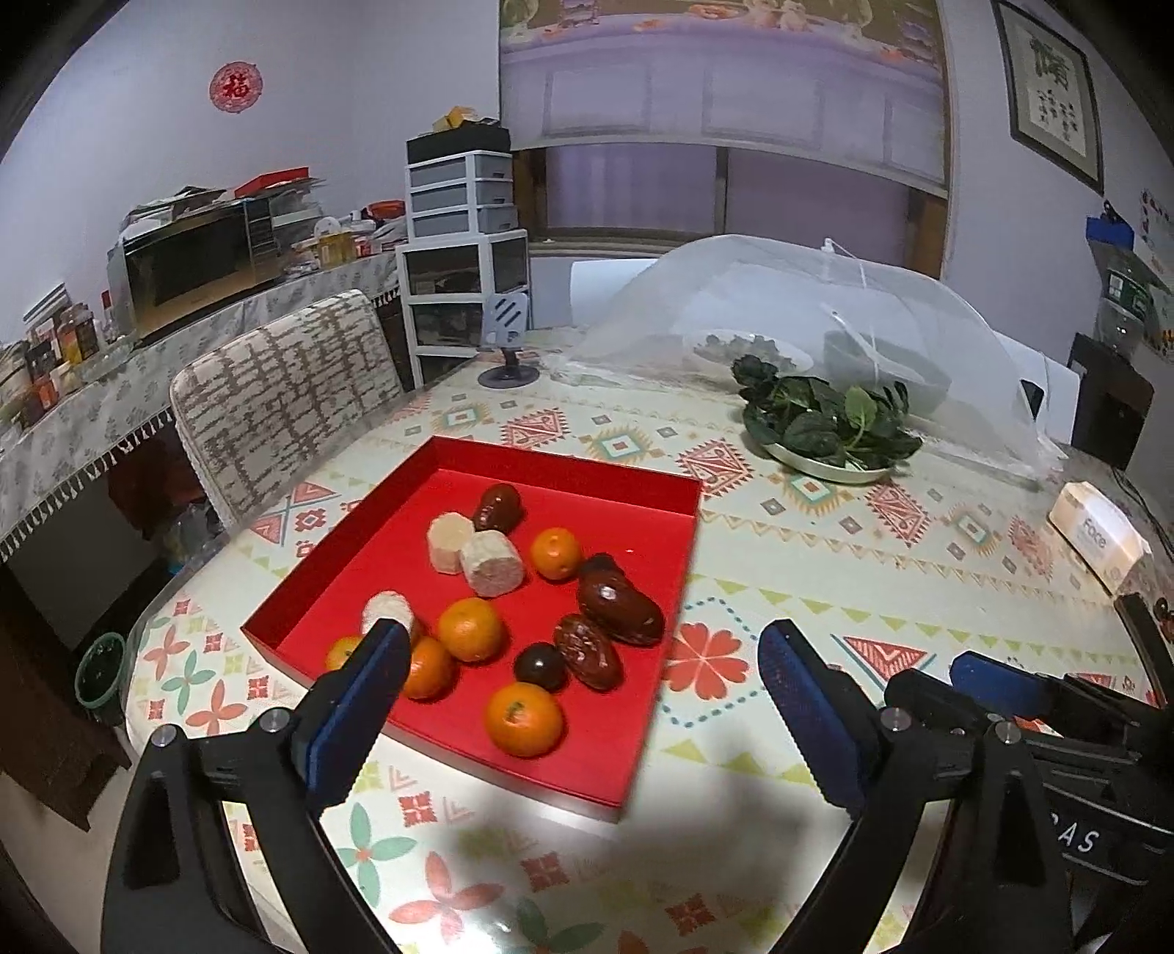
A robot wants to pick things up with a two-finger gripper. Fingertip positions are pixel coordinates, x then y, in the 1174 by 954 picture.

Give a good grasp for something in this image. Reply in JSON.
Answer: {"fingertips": [[453, 715], [603, 738]]}

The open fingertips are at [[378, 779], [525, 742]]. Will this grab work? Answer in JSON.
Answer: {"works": false, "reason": "blocked"}

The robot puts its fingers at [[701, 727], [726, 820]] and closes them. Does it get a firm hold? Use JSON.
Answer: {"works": false, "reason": "misses"}

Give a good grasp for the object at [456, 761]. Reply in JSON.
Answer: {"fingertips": [[514, 753], [544, 836]]}

